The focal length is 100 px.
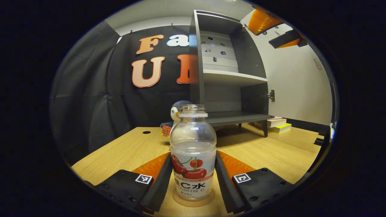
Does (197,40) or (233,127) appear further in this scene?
(233,127)

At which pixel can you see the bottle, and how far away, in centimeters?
[193,157], 9.8 centimeters

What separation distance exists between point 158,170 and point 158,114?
0.712 meters

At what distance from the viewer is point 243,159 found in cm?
26.3

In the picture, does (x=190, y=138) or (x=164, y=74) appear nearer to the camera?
(x=190, y=138)

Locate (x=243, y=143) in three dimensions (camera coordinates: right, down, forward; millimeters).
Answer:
(239, 183, 380)

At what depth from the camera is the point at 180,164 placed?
0.102 metres

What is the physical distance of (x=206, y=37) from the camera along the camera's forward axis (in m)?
0.570

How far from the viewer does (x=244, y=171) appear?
0.253ft

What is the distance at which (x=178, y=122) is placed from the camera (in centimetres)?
38.2

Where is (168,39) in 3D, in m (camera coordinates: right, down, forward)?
(-0.239, -0.789, 0.698)

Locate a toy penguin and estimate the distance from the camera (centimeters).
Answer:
(175, 112), 37.1 centimeters

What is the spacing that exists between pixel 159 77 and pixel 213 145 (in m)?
0.766

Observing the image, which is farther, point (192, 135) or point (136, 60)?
point (136, 60)

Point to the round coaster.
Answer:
[194,203]

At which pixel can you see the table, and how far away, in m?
(126, 150), 0.317 m

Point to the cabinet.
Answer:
(223, 69)

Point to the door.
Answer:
(298,84)

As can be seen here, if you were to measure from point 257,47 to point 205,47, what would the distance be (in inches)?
15.25

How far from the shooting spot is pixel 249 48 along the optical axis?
417 mm

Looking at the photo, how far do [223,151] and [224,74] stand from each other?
33.9cm

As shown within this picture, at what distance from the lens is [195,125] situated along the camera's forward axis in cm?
11.6

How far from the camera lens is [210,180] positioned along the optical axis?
108 millimetres
